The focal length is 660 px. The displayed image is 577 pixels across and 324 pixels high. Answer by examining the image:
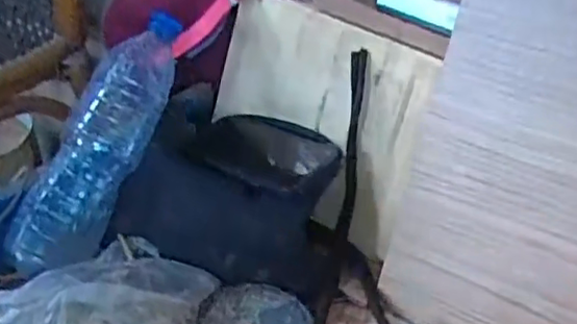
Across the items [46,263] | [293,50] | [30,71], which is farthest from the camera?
[30,71]

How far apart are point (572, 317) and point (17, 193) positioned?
0.50 m

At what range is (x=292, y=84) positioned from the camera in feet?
2.29

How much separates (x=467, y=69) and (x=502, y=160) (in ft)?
0.28

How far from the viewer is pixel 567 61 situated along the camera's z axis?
52.0cm

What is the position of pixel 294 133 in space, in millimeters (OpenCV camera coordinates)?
(6, -30, 703)

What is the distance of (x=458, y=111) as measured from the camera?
1.879 ft

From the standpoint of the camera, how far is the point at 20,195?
61.3 centimetres

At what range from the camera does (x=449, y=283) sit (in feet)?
1.97

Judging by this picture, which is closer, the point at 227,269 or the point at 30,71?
the point at 227,269

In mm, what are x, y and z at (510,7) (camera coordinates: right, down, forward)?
(180, -125, 530)

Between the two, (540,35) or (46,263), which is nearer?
(540,35)

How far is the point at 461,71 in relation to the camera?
564 millimetres

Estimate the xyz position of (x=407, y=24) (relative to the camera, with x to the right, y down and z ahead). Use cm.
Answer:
(11.6, -13.4, 64.1)

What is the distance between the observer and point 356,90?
64.6 cm

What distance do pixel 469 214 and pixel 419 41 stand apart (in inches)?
6.87

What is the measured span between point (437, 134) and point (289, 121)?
6.93 inches

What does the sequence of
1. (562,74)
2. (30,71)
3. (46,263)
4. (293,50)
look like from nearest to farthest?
1. (562,74)
2. (46,263)
3. (293,50)
4. (30,71)

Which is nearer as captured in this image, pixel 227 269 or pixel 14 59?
pixel 227 269

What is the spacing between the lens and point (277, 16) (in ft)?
2.29

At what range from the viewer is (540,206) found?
543mm

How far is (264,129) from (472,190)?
24.5 cm

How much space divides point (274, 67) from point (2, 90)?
0.31m
